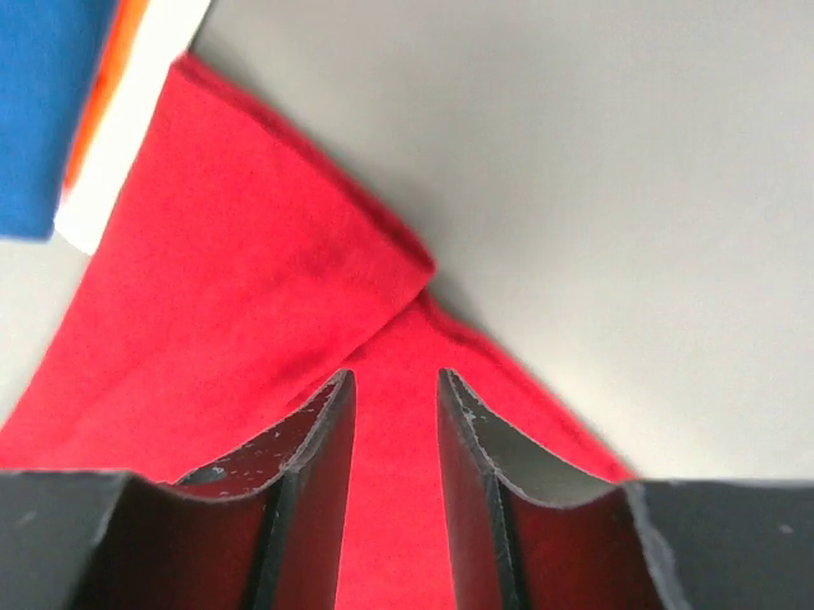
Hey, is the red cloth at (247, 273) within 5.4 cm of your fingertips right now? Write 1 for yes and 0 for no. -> 0
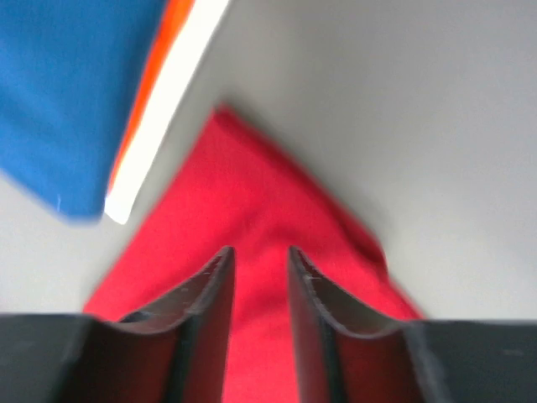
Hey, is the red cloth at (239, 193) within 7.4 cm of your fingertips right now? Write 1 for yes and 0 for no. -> 1
